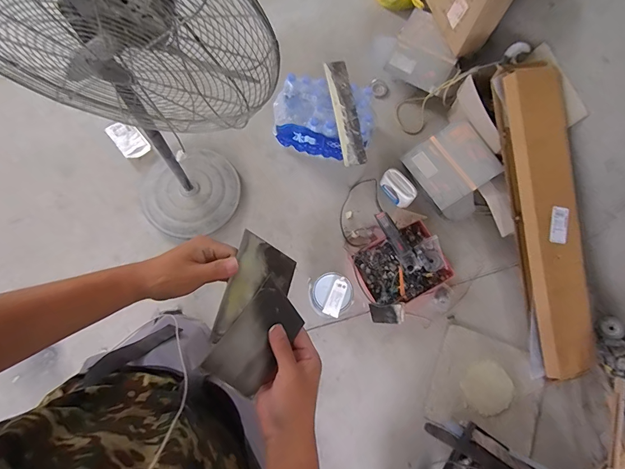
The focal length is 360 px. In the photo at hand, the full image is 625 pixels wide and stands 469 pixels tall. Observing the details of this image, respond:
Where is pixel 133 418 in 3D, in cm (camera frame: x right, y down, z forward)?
(-20.4, 20.9, 41.3)

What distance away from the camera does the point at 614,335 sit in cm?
136.4

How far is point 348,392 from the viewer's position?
134.4 cm

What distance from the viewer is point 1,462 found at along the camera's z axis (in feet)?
0.810

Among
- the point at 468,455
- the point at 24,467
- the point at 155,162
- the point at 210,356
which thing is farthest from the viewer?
the point at 155,162

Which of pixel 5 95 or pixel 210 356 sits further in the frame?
pixel 5 95

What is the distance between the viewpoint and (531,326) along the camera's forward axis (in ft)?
4.453

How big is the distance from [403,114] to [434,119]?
0.133 metres

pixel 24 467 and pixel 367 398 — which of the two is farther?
pixel 367 398

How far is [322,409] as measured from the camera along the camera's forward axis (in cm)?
132.9

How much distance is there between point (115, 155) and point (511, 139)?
1.568m

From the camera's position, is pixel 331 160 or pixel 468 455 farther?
pixel 331 160

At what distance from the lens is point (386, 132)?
5.255 feet

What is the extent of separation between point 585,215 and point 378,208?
2.521ft

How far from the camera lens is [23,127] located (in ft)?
4.958

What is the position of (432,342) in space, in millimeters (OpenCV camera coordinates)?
(455, 409, 1375)

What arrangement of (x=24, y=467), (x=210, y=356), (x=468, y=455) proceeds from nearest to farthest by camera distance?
(x=24, y=467), (x=210, y=356), (x=468, y=455)

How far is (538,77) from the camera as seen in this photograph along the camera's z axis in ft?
4.152

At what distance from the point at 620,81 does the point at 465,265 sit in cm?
76.3

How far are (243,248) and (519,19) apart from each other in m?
1.539

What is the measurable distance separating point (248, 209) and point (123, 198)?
1.701 ft

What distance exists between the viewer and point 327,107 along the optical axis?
138.4 centimetres

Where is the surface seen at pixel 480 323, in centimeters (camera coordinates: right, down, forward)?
(64.6, 34.3, 139.8)
